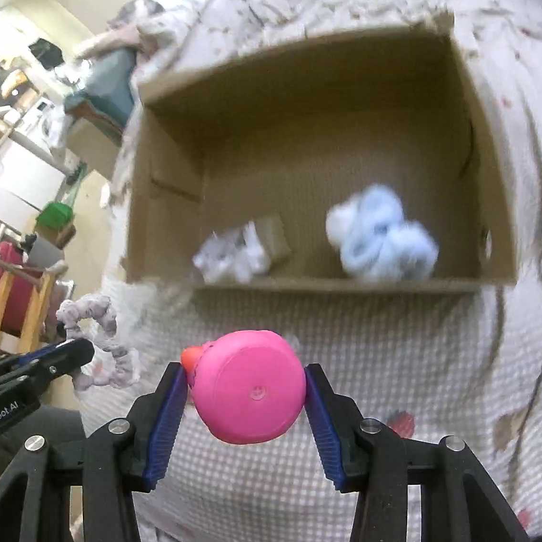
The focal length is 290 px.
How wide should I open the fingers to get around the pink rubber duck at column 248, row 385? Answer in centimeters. About 4.1 centimeters, judging by the image.
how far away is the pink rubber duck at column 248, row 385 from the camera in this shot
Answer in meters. About 0.096 meters.
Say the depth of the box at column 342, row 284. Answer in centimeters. Close to 16.3 centimeters.
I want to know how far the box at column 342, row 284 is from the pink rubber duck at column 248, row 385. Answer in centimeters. approx 9.5 centimeters
